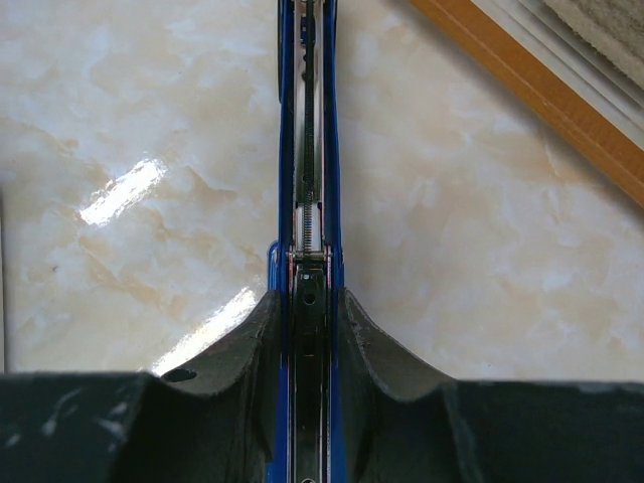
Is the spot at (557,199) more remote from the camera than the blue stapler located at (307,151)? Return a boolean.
True
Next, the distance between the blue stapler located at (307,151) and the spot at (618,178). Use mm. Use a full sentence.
The spot at (618,178) lies at a distance from the blue stapler located at (307,151) of about 153 mm.
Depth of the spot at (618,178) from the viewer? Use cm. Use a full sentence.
Along the camera's viewing axis, the spot at (618,178) is 18.8 cm out.
